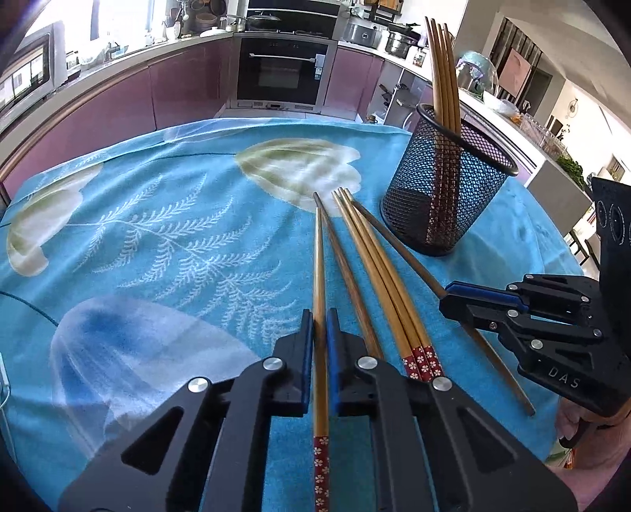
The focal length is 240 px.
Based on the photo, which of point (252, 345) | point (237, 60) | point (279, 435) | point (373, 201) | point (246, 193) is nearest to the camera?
point (279, 435)

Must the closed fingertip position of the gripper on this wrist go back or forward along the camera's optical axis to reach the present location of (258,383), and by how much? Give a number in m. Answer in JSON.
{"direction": "back", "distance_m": 0.061}

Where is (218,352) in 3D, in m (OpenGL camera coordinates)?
(-0.053, -0.052, -0.114)

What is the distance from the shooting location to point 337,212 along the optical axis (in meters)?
0.195

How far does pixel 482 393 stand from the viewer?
12.0cm

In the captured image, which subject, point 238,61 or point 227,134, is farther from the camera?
point 238,61

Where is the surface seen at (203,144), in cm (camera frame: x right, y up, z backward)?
(-11.9, 11.5, -21.5)

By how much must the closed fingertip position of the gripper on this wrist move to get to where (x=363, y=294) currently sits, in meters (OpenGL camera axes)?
(0.029, 0.009, -0.023)

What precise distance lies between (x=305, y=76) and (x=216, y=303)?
7.579 ft

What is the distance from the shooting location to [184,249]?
0.481ft

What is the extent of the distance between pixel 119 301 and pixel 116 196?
0.109m

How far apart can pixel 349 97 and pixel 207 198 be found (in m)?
2.340

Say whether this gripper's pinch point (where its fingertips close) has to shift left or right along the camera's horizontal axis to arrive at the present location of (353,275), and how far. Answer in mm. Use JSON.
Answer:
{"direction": "right", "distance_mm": 24}

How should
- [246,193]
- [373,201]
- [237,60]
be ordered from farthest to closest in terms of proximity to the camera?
[237,60]
[373,201]
[246,193]

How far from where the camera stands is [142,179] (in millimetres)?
175

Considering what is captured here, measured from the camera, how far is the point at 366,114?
6.266 ft

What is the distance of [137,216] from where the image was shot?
0.152 meters

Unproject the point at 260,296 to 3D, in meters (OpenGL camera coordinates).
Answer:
(-0.034, -0.025, -0.140)

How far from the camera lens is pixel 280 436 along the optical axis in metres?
0.094

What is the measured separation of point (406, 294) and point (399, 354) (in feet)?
0.139

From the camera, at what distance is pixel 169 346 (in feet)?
0.355

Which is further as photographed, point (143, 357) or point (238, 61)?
point (238, 61)

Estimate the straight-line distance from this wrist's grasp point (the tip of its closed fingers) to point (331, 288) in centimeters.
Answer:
2.8

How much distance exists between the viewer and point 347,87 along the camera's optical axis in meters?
1.871

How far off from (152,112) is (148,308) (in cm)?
102.6

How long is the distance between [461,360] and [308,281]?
0.121 m
